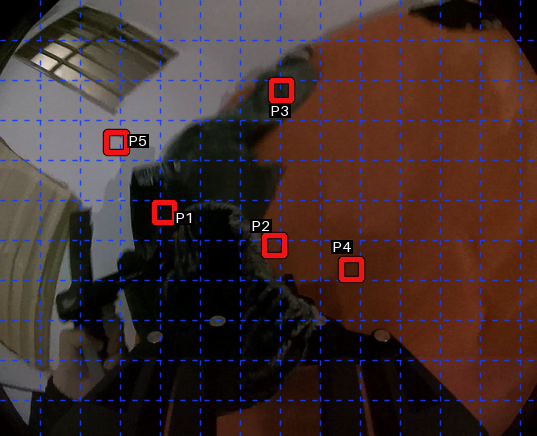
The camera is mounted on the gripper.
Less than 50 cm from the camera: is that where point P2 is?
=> Yes.
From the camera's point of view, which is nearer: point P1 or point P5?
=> The closer one is point P1.
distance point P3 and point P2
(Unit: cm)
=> They're about 38.0 cm apart.
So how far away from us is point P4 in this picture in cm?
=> 20.4 cm from the camera.
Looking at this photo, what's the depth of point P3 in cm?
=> Point P3 sits about 42.2 cm away.
